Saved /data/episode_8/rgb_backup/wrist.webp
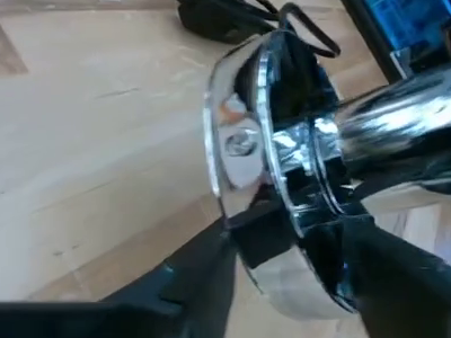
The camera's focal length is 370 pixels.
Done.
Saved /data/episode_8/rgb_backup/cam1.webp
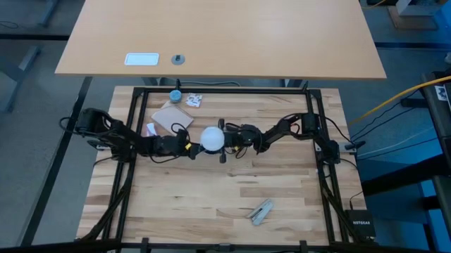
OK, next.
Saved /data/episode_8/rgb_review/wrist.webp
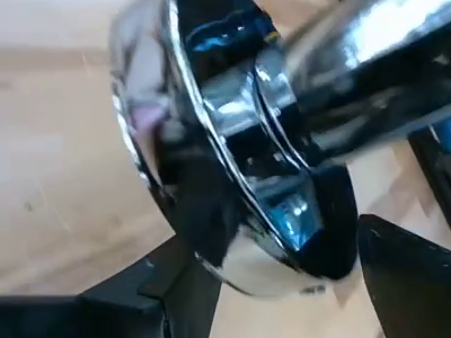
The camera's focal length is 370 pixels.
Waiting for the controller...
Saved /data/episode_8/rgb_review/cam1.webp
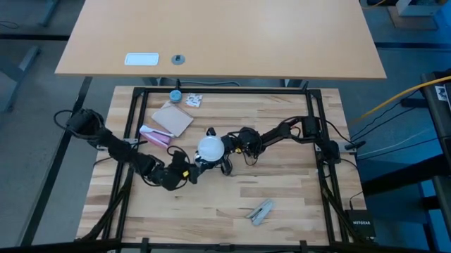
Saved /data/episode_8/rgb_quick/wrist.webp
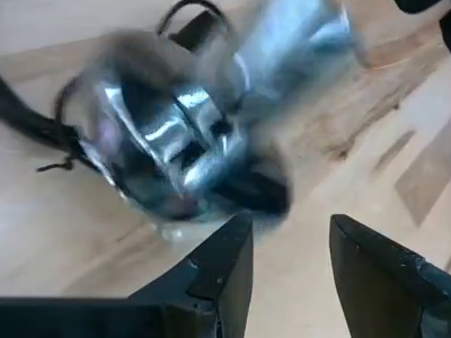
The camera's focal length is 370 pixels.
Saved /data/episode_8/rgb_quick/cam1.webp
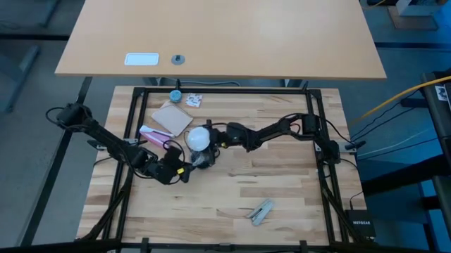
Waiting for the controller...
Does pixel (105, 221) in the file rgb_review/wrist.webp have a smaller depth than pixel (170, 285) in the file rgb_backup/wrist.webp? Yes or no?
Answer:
No.
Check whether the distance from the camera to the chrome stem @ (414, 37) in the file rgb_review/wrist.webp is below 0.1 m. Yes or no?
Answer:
Yes.
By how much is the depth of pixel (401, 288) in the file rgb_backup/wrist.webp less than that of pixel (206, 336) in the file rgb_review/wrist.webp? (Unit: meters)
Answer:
0.021
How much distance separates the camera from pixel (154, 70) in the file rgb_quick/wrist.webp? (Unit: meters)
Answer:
0.147
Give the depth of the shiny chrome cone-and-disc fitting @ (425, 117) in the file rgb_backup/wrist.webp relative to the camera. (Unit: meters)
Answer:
0.078
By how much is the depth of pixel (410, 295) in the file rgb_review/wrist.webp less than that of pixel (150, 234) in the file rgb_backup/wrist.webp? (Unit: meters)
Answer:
0.082
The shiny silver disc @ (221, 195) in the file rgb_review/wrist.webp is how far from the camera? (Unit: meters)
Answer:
0.073
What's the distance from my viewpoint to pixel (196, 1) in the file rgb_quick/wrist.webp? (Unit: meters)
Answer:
0.253
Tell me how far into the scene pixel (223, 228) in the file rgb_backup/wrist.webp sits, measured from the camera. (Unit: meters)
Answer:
0.090
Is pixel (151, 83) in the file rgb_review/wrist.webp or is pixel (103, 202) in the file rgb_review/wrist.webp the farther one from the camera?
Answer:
pixel (103, 202) in the file rgb_review/wrist.webp
